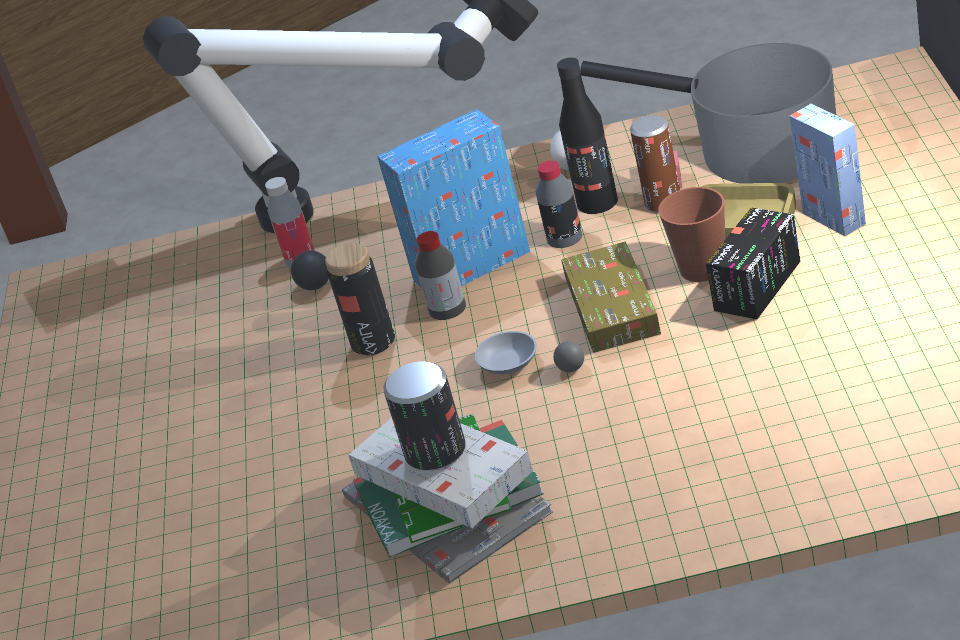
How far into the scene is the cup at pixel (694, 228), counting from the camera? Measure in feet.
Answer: around 7.9 feet
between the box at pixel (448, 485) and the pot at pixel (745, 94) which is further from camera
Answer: the pot
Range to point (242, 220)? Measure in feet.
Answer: around 9.4 feet
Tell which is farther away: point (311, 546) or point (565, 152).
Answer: point (565, 152)
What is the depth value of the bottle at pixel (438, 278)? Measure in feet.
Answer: around 8.2 feet
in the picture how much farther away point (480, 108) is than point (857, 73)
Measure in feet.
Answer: around 6.0 feet
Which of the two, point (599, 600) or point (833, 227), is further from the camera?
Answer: point (833, 227)
